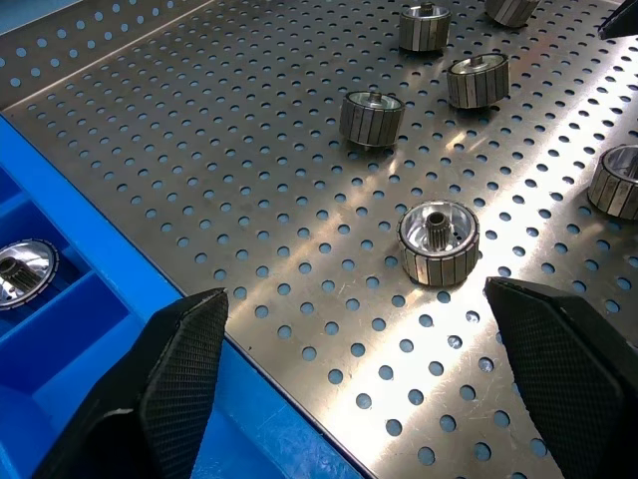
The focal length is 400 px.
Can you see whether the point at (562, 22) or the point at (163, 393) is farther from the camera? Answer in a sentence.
Between the point at (562, 22) and the point at (163, 393), the more distant from the lens is the point at (562, 22).
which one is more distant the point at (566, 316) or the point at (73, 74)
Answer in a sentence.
Ranking the point at (566, 316) and the point at (73, 74) by depth, the farther comes out as the point at (73, 74).
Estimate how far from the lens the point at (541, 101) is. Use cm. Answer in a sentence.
As far as I can tell, the point at (541, 101) is 26.5 cm from the camera.
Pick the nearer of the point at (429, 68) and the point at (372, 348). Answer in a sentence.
Of the point at (429, 68) and the point at (372, 348), the lower depth value goes to the point at (372, 348).
